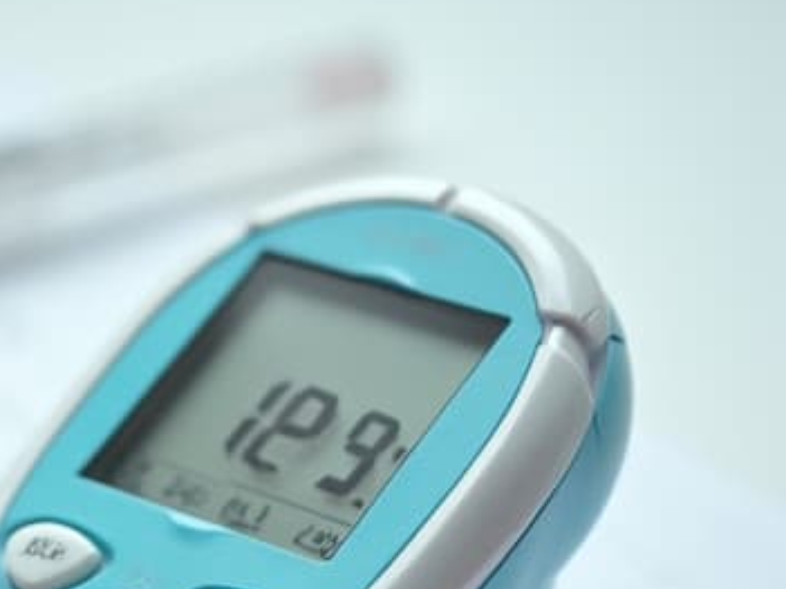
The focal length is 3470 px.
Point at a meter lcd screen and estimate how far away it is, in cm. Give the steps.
Position in the image: (296, 406)
Opposite edges: (126, 491), (484, 312)
Span in the image = √((484 - 126)² + (491 - 312)²) = 400 px
Real span ≈ 4.6 cm
Distance from the camera = focal length · real span / span in the image = 3470 · 4.6 / 400 = 39.9 cm
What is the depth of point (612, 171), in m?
0.51
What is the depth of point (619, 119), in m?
0.53
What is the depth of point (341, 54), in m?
0.53
